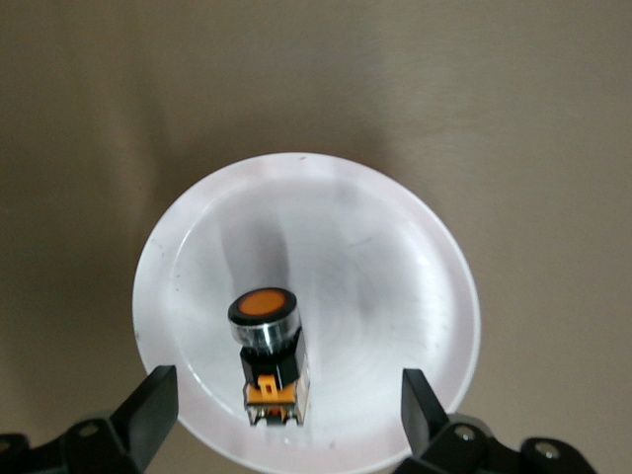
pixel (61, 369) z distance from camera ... 249 millimeters
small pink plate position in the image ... (380, 281)
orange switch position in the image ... (269, 356)
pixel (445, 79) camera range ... 188 millimeters
